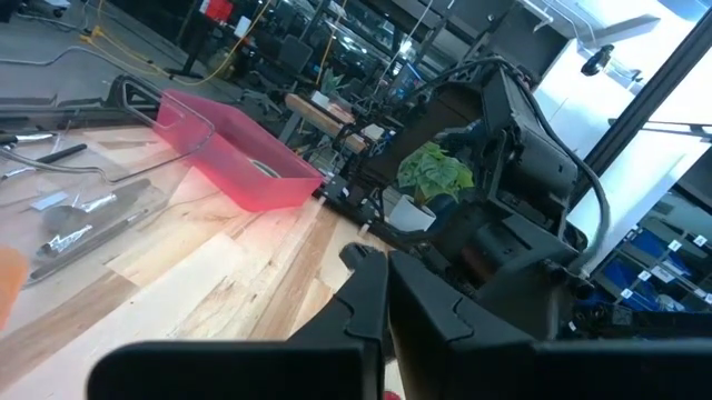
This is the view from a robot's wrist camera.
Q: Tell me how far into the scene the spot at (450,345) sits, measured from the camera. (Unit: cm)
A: About 5.7 centimetres
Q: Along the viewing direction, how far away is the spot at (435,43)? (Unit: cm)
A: About 418.8 centimetres
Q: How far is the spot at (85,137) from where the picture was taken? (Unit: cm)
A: About 45.2 centimetres
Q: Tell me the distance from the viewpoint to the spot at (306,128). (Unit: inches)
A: About 85.7 inches
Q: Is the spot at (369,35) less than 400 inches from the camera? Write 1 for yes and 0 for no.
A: 1
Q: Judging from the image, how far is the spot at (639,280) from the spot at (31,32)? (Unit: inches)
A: About 232.8 inches
